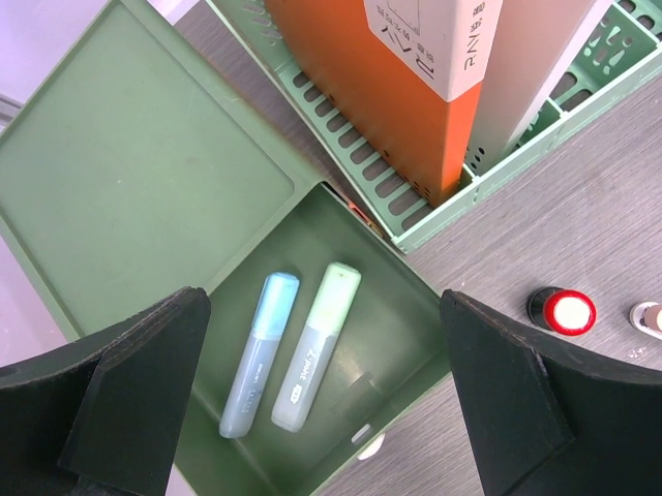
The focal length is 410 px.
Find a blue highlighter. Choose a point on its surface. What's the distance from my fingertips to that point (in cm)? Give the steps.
Where the fingertips would meet: pixel (322, 299), depth ≈ 14.9 cm
Blue highlighter: pixel (279, 289), depth ≈ 27.0 cm
Forward = object depth - fingertip depth = 27.0 - 14.9 = 12.1 cm
Right of the fingertips ≈ -3.1 cm
Down from the fingertips ≈ 0.8 cm
Distance = sqrt(forward^2 + right^2 + down^2) = sqrt(12.1^2 + (-3.1)^2 + 0.8^2) = 12.5 cm
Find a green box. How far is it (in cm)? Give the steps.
Position in the image: (148, 185)
Edges: (31, 100), (365, 443)
Span in pixels = sqrt((365 - 31)^2 + (443 - 100)^2) = 479 px
Physical span ≈ 31.7 cm
Distance = focal length * physical span / span in pixels = 410 * 31.7 / 479 = 27.1 cm
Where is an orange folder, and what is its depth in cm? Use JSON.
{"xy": [400, 64], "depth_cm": 20.9}
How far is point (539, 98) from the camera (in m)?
0.273
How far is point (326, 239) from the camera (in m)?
0.281
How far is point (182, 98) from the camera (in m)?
0.248
